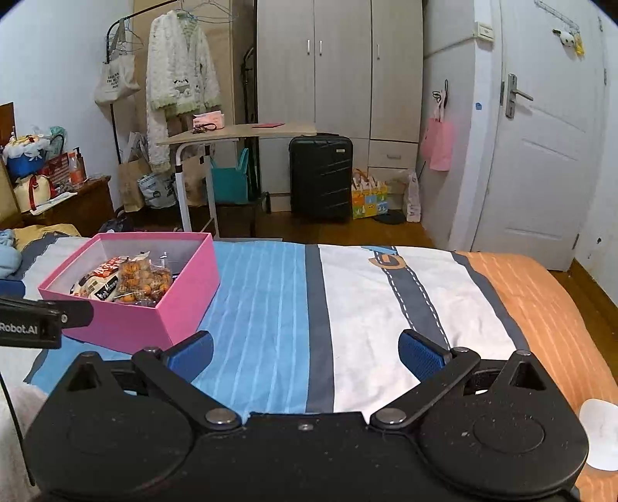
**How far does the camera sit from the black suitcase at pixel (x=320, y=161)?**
Approx. 1529 millimeters

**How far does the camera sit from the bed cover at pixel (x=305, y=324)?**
Approx. 447 millimeters

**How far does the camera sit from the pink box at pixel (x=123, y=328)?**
Approx. 344 millimeters

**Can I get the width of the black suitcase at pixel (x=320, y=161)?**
Approx. 351 millimeters

